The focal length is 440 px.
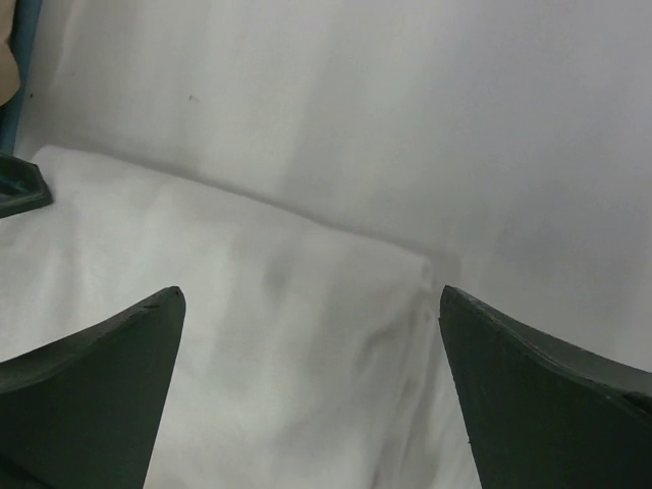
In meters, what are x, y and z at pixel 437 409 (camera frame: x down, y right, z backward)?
(0.065, 0.044, -0.173)

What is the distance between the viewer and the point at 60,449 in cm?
7.6

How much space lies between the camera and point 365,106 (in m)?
0.193

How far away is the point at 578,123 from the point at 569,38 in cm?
3.2

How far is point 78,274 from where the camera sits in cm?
23.8

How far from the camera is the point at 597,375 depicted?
7.6 cm

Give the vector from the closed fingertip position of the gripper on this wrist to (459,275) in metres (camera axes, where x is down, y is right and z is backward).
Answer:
(-0.006, 0.057, -0.024)

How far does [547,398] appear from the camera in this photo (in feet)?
0.268

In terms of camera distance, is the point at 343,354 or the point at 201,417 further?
the point at 201,417

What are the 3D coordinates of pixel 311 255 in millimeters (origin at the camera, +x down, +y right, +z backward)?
(5, -7, -200)

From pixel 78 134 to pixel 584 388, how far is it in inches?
11.62

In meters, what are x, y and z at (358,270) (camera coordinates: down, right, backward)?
(0.011, 0.014, -0.190)

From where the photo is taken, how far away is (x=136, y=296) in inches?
9.10

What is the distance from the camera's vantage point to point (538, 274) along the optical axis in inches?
6.36

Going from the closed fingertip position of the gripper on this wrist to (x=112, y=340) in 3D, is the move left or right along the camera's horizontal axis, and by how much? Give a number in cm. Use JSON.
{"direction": "left", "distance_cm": 4.2}

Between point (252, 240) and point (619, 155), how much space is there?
153 mm

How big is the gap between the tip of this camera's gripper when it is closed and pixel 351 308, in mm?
45

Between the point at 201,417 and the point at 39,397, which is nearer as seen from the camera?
the point at 39,397

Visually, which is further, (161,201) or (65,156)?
(65,156)

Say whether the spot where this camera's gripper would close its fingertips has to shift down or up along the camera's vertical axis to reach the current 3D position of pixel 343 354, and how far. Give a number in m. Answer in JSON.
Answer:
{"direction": "down", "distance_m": 0.030}

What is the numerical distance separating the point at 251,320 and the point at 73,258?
11.4cm

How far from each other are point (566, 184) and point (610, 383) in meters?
0.108

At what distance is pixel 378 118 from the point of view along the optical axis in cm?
19.1

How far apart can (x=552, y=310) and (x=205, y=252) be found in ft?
0.521

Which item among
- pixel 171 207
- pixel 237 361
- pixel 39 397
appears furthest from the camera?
pixel 171 207

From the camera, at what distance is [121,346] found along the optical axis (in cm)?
10.0

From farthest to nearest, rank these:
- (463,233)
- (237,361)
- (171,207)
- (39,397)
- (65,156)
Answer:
(65,156) → (171,207) → (237,361) → (463,233) → (39,397)
